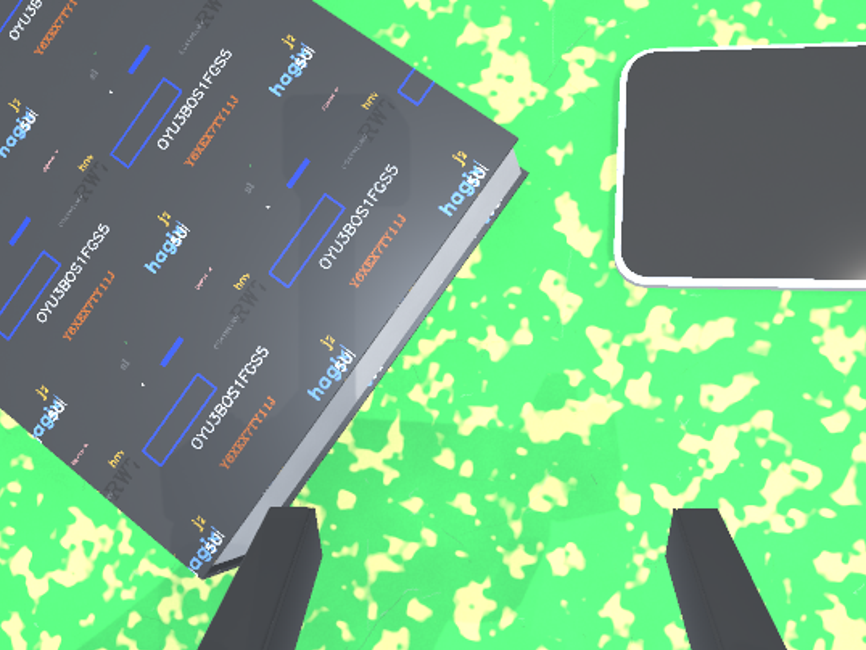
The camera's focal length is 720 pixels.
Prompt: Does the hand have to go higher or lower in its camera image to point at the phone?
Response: Up.

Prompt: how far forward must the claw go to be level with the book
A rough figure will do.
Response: About 0.11 m.

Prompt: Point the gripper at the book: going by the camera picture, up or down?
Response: Up.

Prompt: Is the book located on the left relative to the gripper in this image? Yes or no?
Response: Yes.

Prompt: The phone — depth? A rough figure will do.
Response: About 0.21 m.

